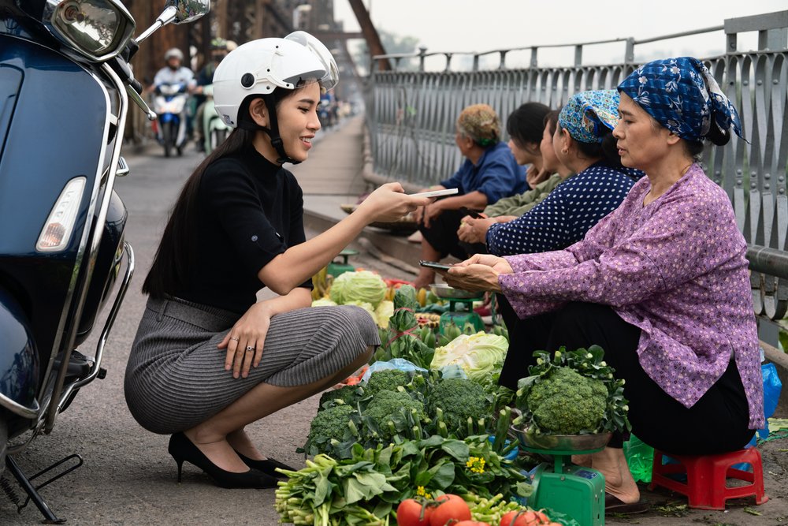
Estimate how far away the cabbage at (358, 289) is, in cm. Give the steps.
Edge pixels: (331, 285), (387, 291)
Real size ≈ 34.3 cm
Size in the image = sqrt((387 - 331)^2 + (291 - 285)^2) = 56 px
Focal length ≈ 1010 px
Depth = focal length * real size / size in the image = 1010 * 34.3 / 56 = 618.6 cm
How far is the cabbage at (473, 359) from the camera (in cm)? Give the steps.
Edge pixels: (433, 356), (505, 356)
Real size ≈ 32.8 cm
Size in the image = 505 - 433 = 72 px
Depth = focal length * real size / size in the image = 1010 * 32.8 / 72 = 460.1 cm
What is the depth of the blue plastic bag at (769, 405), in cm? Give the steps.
Edge pixels: (769, 362), (766, 439)
Real size ≈ 28.5 cm
Size in the image = sqrt((769 - 766)^2 + (439 - 362)^2) = 77 px
Depth = focal length * real size / size in the image = 1010 * 28.5 / 77 = 373.8 cm
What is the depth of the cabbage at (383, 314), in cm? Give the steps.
Edge pixels: (391, 300), (379, 327)
Real size ≈ 17.7 cm
Size in the image = sqrt((391 - 379)^2 + (327 - 300)^2) = 30 px
Depth = focal length * real size / size in the image = 1010 * 17.7 / 30 = 595.9 cm
